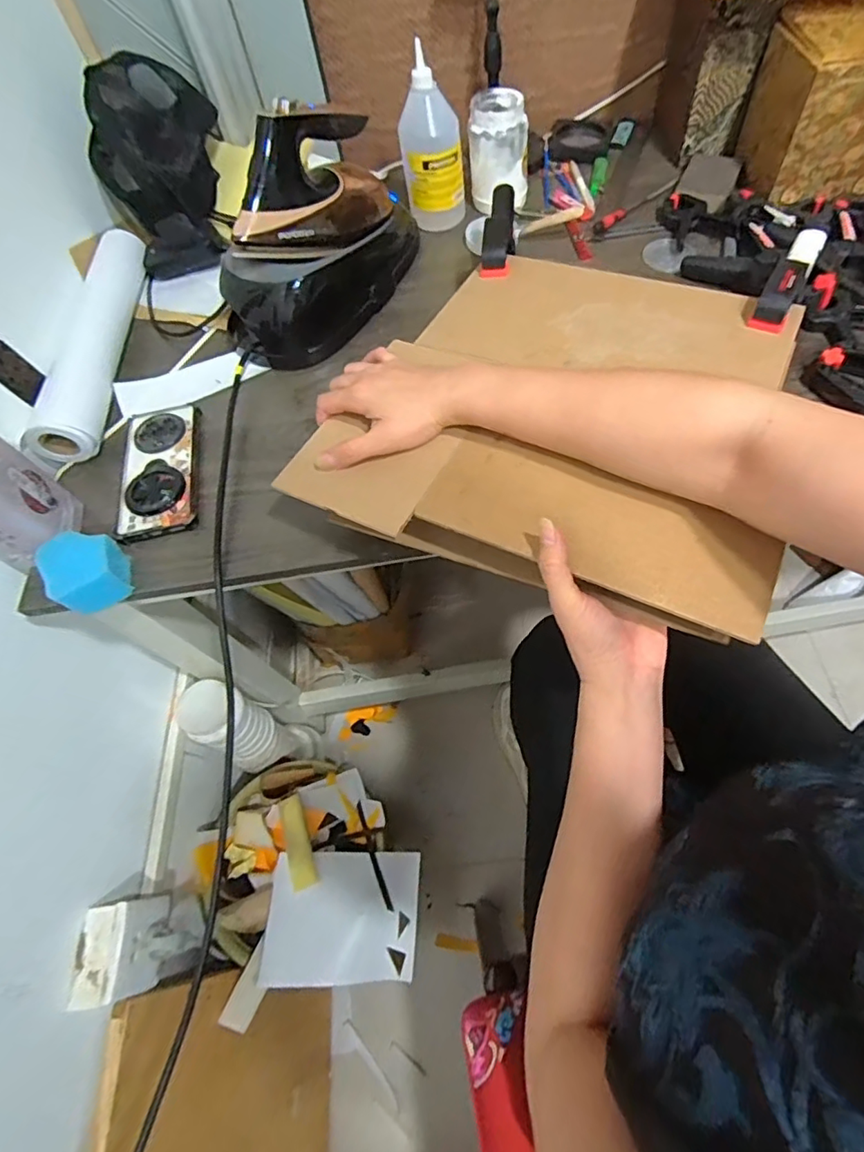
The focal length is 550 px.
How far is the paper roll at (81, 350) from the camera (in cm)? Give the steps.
Edge pixels: (138, 238), (51, 465)
Physical size ≈ 28.8 cm
Apparent size = √((138 − 51)² + (465 − 238)²) = 243 px
Depth = focal length × physical size ÷ apparent size = 550 × 28.8 ÷ 243 = 65.2 cm
